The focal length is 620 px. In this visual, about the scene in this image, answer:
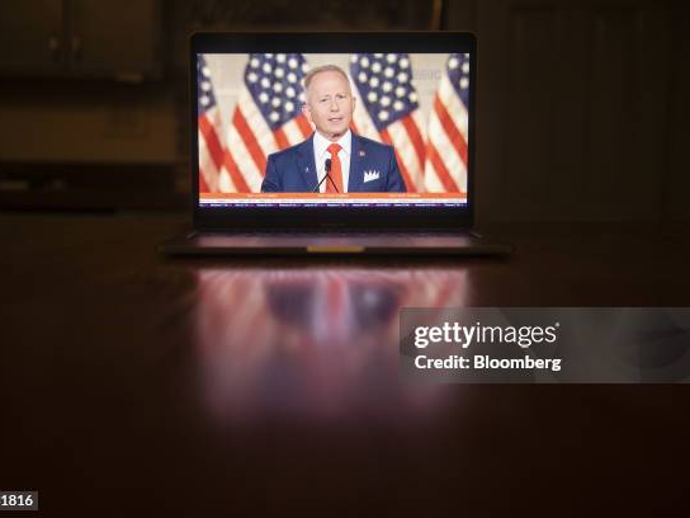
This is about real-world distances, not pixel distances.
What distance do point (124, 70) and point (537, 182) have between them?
2055 mm

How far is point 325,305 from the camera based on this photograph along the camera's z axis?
483 mm

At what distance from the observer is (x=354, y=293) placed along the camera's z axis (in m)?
0.52

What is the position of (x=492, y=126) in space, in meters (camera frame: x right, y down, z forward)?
(0.71, -0.64, 3.00)

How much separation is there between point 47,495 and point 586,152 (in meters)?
3.11

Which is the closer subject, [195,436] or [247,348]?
[195,436]

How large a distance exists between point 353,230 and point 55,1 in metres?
2.67

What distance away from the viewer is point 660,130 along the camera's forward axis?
2.98 metres

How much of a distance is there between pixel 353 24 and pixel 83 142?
5.17ft

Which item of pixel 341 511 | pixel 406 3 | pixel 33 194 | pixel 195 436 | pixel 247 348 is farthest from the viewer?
pixel 406 3

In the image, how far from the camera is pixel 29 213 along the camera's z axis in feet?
8.77

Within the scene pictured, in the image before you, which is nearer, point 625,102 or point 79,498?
point 79,498

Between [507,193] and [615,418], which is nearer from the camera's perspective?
[615,418]

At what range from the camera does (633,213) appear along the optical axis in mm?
3045

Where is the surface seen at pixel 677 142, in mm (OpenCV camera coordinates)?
(1605, -560, 3029)

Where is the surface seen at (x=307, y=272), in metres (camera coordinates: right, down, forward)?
(-0.04, 0.01, 0.62)

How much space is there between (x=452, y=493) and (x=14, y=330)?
0.31m

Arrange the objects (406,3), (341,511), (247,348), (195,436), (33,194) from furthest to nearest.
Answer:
(406,3) → (33,194) → (247,348) → (195,436) → (341,511)

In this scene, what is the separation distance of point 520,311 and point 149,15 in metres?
2.95

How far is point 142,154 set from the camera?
10.9 ft

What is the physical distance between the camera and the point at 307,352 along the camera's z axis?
36cm

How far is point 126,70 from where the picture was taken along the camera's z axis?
9.66ft

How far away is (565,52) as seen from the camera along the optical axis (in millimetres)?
2952
